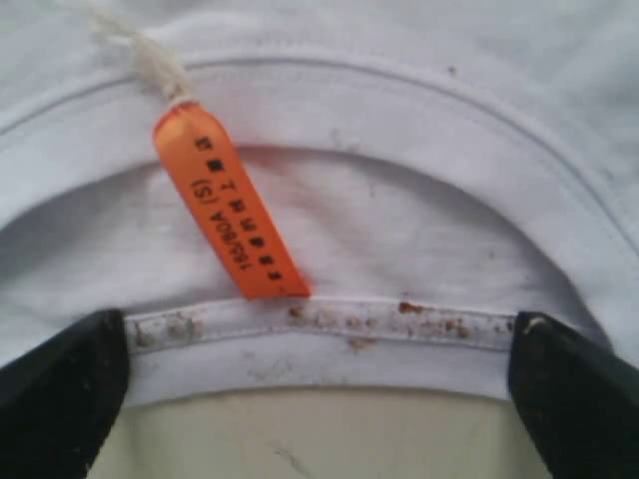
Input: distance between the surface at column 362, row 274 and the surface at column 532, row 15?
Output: It comes to 65 mm.
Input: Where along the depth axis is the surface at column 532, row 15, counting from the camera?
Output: Looks like 101 mm.
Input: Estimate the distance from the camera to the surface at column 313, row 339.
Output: 117 mm, roughly.
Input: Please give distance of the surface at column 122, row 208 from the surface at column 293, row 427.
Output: roughly 71 mm
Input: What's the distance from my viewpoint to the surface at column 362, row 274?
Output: 112 mm or so.
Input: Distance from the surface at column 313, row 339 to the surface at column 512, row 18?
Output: 82 mm or so.
